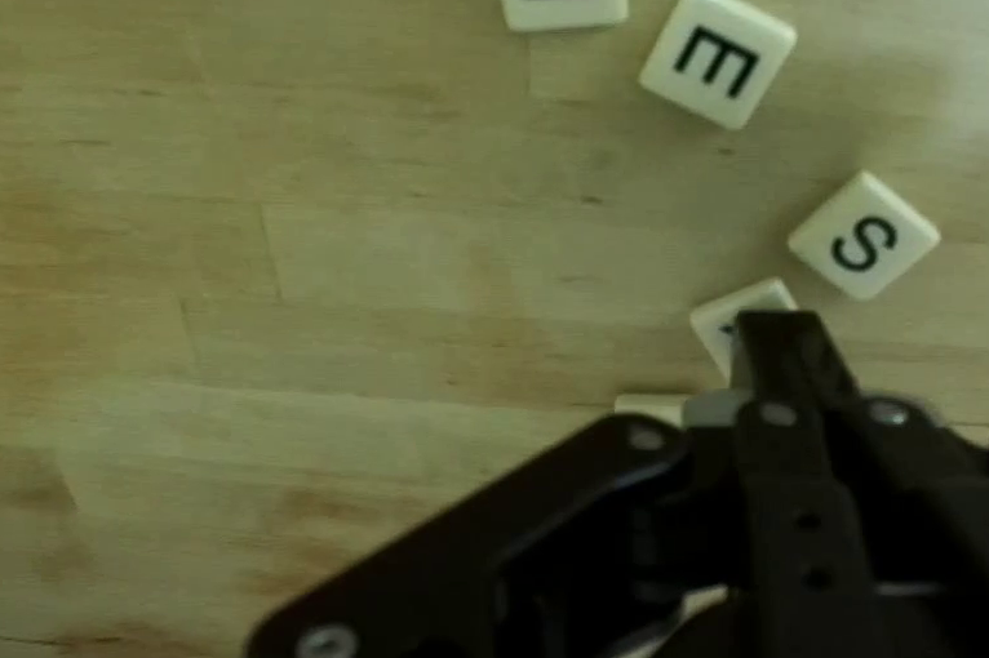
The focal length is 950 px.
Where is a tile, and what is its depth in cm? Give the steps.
Pixel: (723, 50)
Edge pixels: (664, 29), (770, 84)
Size in pixels = √((770 − 664)² + (84 − 29)²) = 119 px
Real size ≈ 1.9 cm
Distance from the camera = focal length × real size / size in pixels = 950 × 1.9 / 119 = 15.2 cm
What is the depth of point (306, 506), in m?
0.223
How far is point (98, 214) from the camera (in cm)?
18.0
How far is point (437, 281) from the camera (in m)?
0.181
